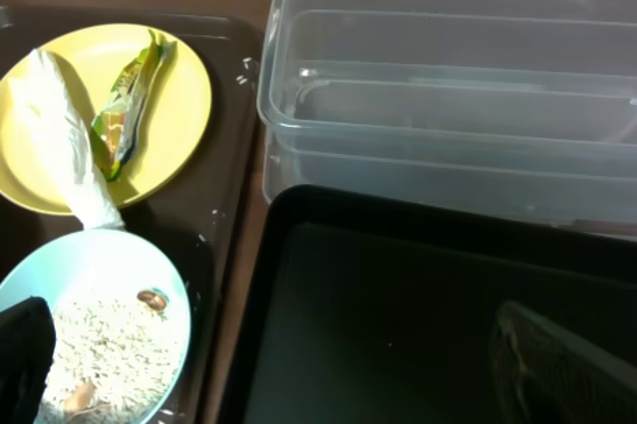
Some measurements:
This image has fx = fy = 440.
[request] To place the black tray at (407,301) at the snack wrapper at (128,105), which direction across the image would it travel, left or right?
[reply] left
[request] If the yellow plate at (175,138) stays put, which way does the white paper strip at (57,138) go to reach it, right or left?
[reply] right
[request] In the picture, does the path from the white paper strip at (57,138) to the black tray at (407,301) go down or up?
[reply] down
